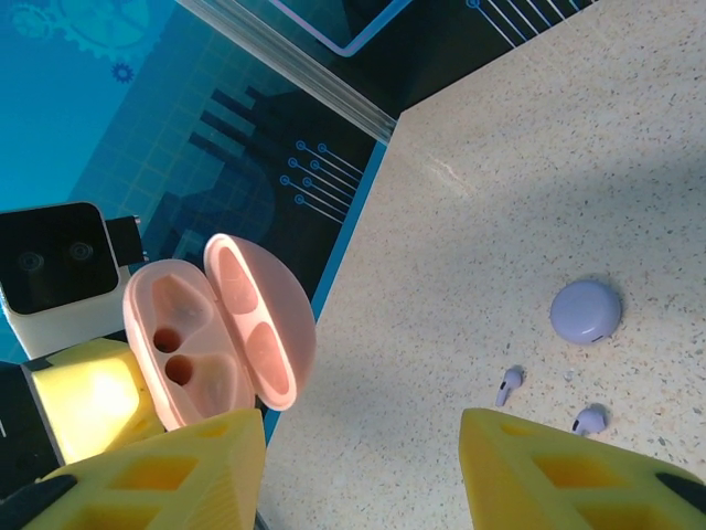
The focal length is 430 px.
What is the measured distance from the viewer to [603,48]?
43.6cm

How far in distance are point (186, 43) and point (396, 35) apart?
342 mm

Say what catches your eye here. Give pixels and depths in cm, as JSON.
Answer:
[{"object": "closed lavender case", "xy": [585, 309], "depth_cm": 30.9}, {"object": "lavender earbuds", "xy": [509, 382], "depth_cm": 34.7}]

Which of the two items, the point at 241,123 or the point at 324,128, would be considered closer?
the point at 241,123

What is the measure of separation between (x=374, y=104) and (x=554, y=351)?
0.632 m

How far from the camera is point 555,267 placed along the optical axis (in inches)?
14.61

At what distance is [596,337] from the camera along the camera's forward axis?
0.301 m

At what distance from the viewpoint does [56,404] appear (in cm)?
12.0

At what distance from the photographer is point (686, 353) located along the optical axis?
0.263 metres

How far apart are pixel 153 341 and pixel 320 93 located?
771mm

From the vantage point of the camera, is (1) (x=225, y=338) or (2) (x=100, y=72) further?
(2) (x=100, y=72)

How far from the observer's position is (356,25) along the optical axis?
66.0cm

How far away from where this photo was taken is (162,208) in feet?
2.241

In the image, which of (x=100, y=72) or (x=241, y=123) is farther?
(x=241, y=123)

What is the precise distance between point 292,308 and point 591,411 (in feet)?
0.862

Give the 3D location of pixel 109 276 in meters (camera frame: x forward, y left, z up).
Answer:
(0.187, 0.107, -0.003)

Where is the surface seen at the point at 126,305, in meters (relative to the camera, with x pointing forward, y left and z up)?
(0.107, 0.057, -0.009)

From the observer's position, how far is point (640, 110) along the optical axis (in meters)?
0.368
